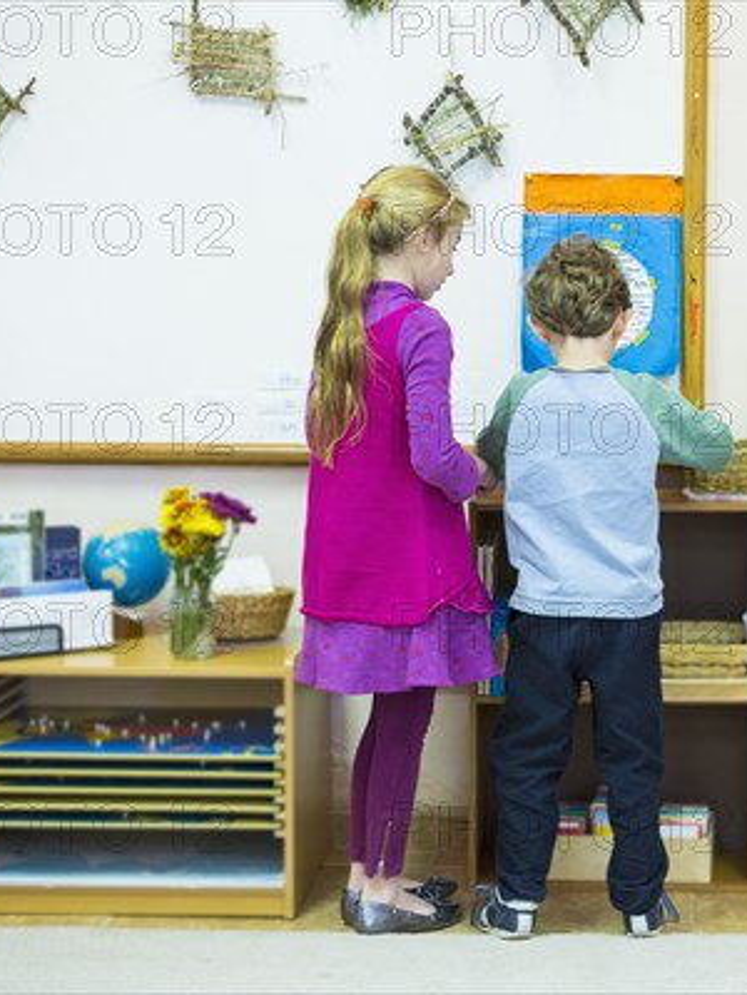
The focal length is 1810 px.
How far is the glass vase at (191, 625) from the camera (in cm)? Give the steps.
Endpoints: (191, 591), (192, 659)
True span: about 11.8 cm
Span in pixels = sqrt((192 - 191)^2 + (659 - 591)^2) = 68 px
Depth = focal length * true span / span in pixels = 1810 * 11.8 / 68 = 314.1 cm
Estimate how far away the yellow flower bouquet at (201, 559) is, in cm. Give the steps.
Endpoints: (222, 491), (171, 651)
True span: about 29.2 cm
Span in pixels = sqrt((222 - 171)^2 + (651 - 491)^2) = 168 px
Depth = focal length * true span / span in pixels = 1810 * 29.2 / 168 = 314.6 cm
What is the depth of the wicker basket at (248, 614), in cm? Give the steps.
Endpoints: (211, 619), (292, 609)
True span: about 14.6 cm
Span in pixels = sqrt((292 - 211)^2 + (619 - 609)^2) = 82 px
Depth = focal length * true span / span in pixels = 1810 * 14.6 / 82 = 322.3 cm
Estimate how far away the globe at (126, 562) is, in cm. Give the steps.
Endpoints: (81, 567), (171, 567)
True span: about 16.3 cm
Span in pixels = 171 - 81 = 90 px
Depth = focal length * true span / span in pixels = 1810 * 16.3 / 90 = 327.8 cm
